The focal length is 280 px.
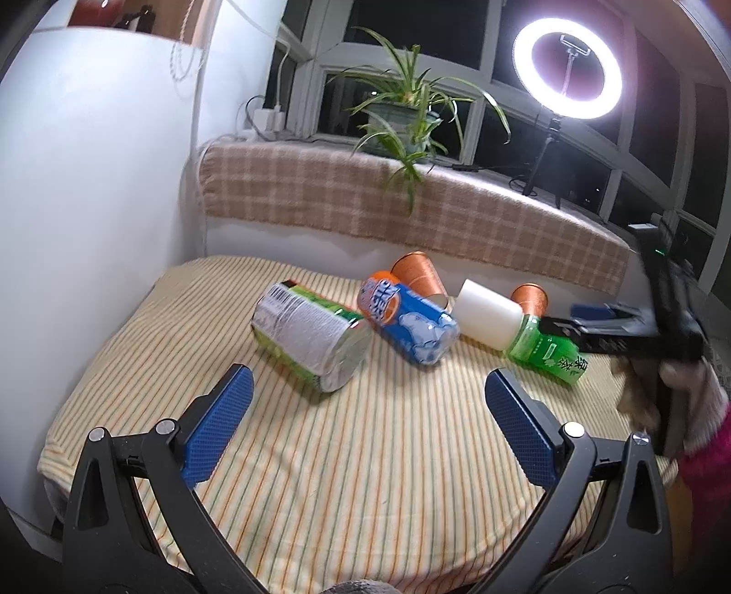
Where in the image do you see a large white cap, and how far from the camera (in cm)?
(489, 315), 34.4 cm

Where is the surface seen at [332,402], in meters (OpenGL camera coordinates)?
(-0.033, -0.110, -0.257)

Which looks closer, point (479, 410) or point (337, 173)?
point (479, 410)

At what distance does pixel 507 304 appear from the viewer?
0.34m

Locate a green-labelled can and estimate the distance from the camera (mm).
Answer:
(311,338), 231 mm

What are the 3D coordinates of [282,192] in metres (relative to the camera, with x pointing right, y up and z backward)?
(-0.142, 0.162, -0.439)

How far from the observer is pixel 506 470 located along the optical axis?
204mm

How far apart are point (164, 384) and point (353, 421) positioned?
0.19 meters

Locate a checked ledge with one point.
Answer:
(354,195)

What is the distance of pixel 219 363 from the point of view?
0.26m

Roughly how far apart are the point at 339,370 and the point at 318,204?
299 millimetres

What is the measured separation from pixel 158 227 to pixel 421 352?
17.82 inches

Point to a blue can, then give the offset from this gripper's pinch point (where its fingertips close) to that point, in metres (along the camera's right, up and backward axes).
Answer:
(409, 320), offset (0.047, 0.000, -0.176)

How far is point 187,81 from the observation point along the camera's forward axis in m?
0.31

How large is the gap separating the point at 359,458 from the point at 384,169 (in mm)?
392

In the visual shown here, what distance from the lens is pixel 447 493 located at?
185 mm

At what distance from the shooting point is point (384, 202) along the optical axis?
44.2cm

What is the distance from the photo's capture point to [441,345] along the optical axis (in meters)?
0.30

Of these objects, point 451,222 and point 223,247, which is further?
point 223,247

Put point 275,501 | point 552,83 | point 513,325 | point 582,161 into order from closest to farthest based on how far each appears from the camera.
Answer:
point 275,501 < point 513,325 < point 552,83 < point 582,161

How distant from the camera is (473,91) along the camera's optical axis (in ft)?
2.95
